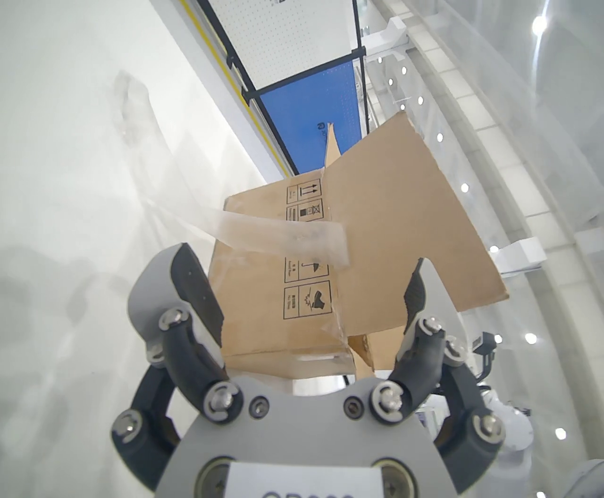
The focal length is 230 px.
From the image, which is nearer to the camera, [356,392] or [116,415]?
[356,392]

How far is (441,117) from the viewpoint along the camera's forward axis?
5729 mm

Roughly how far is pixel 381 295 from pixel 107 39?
35.4cm

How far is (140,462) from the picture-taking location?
56 millimetres

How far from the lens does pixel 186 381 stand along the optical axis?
0.066 meters

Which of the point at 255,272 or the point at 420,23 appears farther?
the point at 420,23

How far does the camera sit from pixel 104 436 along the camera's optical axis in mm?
139

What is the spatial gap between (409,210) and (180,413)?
0.895 ft

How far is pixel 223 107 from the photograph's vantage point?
1.700m

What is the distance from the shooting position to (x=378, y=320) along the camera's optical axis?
0.176 meters

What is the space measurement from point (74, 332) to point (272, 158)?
8.907 ft

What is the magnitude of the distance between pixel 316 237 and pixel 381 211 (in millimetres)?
68

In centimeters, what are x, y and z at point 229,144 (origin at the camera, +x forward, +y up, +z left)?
(39.8, 18.8, 14.2)

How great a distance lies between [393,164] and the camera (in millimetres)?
225

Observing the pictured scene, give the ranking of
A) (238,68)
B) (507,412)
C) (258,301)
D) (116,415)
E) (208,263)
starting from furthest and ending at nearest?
(238,68), (507,412), (208,263), (258,301), (116,415)

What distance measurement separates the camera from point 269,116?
7.835 feet

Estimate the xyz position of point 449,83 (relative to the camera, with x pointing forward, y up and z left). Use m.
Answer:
(5.141, 3.973, -3.378)

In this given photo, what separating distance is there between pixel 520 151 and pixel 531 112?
800 mm

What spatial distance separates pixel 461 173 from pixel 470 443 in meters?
6.817

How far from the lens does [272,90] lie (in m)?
2.133

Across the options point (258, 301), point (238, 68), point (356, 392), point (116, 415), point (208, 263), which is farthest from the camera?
point (238, 68)

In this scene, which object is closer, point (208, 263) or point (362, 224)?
point (362, 224)

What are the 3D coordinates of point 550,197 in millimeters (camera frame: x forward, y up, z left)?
(4075, 1001, -4741)
